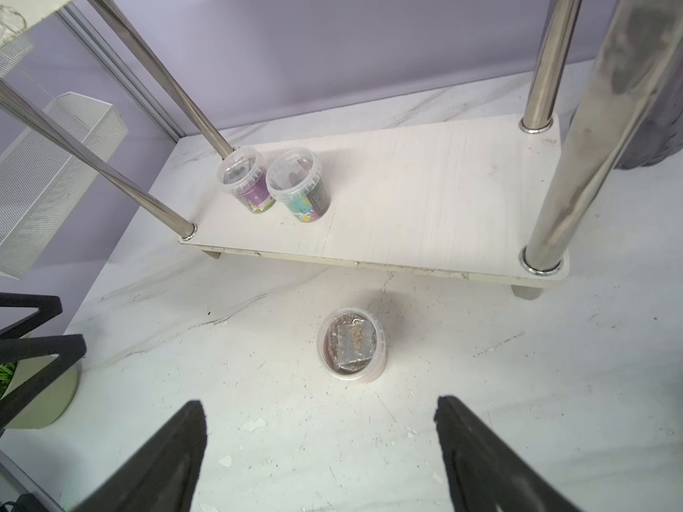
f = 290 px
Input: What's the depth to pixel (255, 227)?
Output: 40.5 centimeters from the camera.
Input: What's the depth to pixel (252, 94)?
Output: 63.7 centimeters from the camera.
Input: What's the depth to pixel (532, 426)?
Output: 27.1 centimeters from the camera.
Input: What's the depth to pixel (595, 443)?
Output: 25.6 centimeters from the camera.
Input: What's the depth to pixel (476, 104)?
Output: 46.6 centimeters from the camera.
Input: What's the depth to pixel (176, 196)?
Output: 63.2 centimeters from the camera.
